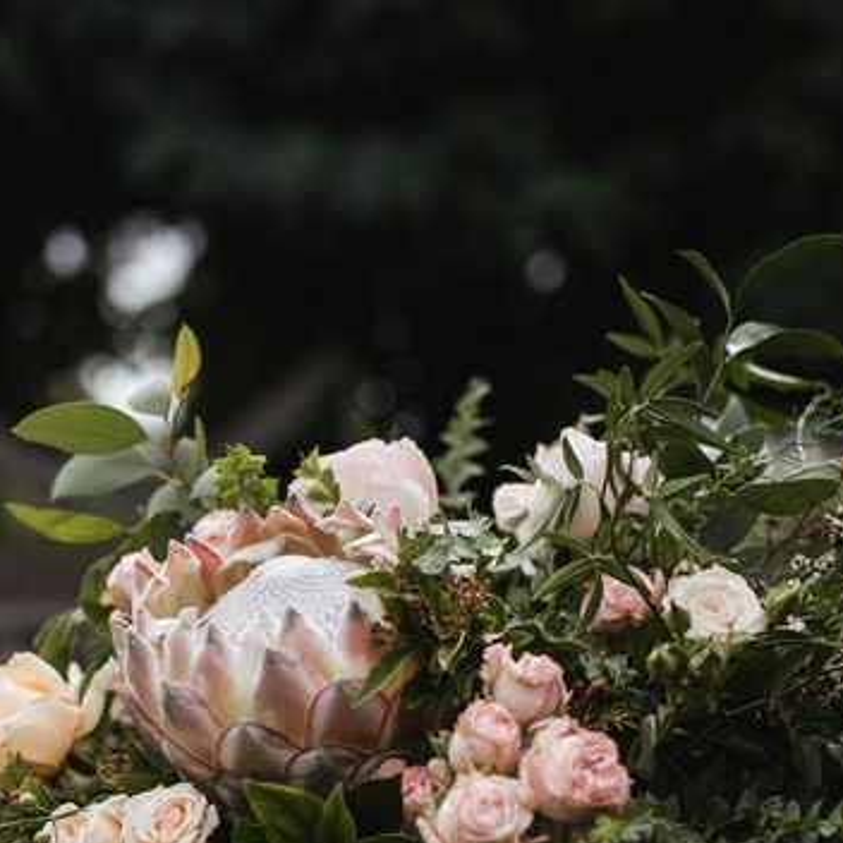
Question: How long is the white flower center, as best you can tell? Answer in a sentence.
Answer: The estimate for the length of the white flower center is 8 cm.

Question: Estimate the distance between the camera and the cream rose located at [29, 719]. Answer in a sentence.
Answer: The cream rose located at [29, 719] sits 141 cm from the camera.

Question: The spray rose cluster located at [511, 767] — depth? Answer in a sentence.
Answer: The range from the camera to the spray rose cluster located at [511, 767] is 125 cm.

